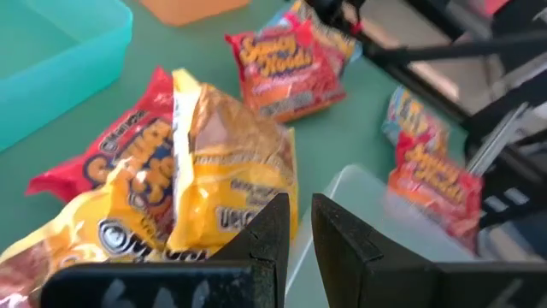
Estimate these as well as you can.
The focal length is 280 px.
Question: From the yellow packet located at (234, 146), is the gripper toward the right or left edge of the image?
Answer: Right.

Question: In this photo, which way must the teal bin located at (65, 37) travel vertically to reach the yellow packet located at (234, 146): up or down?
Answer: Down.

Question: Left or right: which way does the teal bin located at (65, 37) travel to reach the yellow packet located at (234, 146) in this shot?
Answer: Right.

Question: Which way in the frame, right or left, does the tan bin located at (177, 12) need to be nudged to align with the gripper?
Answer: Right.

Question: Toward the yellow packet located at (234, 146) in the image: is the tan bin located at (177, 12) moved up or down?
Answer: Down.

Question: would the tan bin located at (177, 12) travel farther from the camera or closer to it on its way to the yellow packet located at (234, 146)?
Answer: Closer.

